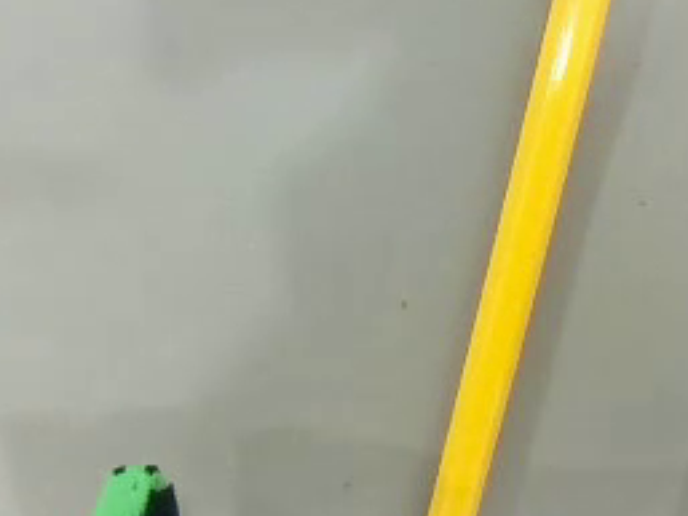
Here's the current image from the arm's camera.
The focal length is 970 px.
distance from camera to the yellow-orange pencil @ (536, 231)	5.2 in.
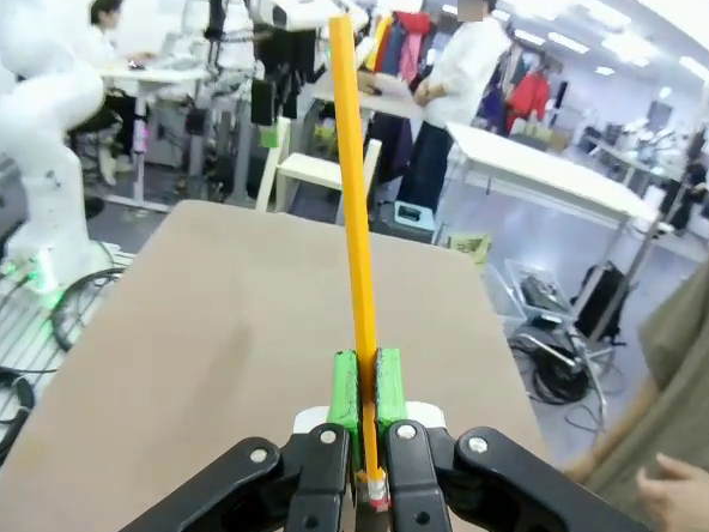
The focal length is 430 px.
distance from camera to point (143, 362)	17.7 in.
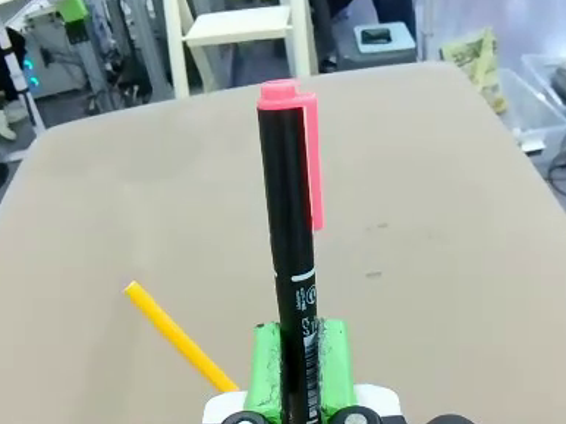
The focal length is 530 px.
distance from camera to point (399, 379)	13.3 in.
